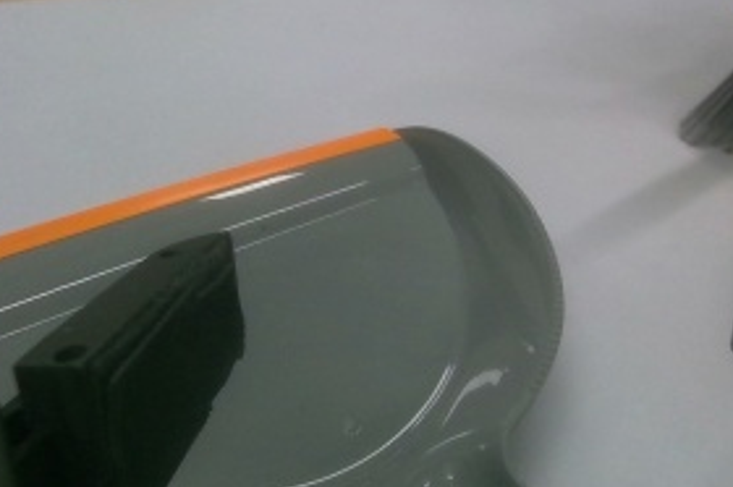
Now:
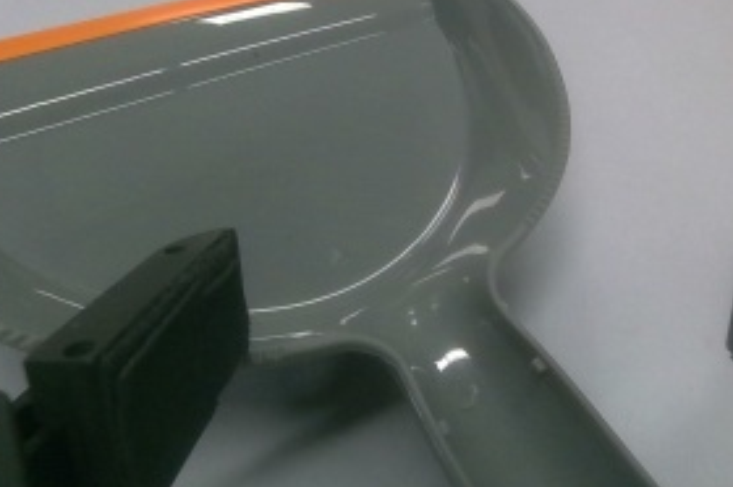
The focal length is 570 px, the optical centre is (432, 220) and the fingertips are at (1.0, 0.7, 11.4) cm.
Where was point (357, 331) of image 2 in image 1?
out of view
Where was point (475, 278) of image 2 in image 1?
[490, 445]
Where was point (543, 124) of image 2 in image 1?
[538, 291]
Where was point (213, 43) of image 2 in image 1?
[222, 217]
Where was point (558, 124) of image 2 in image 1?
[552, 289]
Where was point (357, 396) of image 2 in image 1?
out of view
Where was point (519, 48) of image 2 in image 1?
[506, 211]
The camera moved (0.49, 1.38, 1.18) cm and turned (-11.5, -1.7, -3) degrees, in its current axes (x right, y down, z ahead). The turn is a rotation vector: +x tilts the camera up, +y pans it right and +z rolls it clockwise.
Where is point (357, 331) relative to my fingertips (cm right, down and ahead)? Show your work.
In image 1: out of view, so can't triangulate
Depth ≈ 13.9 cm
Right of the camera = (x - centre x) * depth / focal length = (357 - 432) * 13.9 / 570 = -1.8 cm
Down from the camera = (y - centre y) * depth / focal length = (331 - 220) * 13.9 / 570 = 2.7 cm
From the fingertips = (right, down, depth) - fingertips = (-1.8, 2.7, 13.9) - (1.0, 0.7, 11.4) = (-2.8, 2.0, 2.5) cm
Is that point where the fingertips would close? no
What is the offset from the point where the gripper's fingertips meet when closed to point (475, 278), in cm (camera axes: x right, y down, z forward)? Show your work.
In image 1: (490, 445)
Lens distortion: small
Without the rotation = (490, 445) rotated by (11.5, 1.7, 3) degrees = (495, 324)
Parallax in y = 324 - 278 = 46 px
Pixels from centre = 324 - 220 = 104 px
Depth = (focal length * move down - pixels from centre * move ahead) / parallax = (570 * 1.38 - 104 * 1.18) / 46 = (786.6 - 122.72) / 46 = 663.88 / 46 = 14.4 cm
Right of the camera = (x - centre x) * depth / focal length = (475 - 432) * 14.4 / 570 = 1.1 cm
Down from the camera = (y - centre y) * depth / focal length = (278 - 220) * 14.4 / 570 = 1.5 cm
From the fingertips = (right, down, depth) - fingertips = (1.1, 1.5, 14.4) - (1.0, 0.7, 11.4) = (0.1, 0.8, 3.0) cm
Is that point where the fingertips would close? no
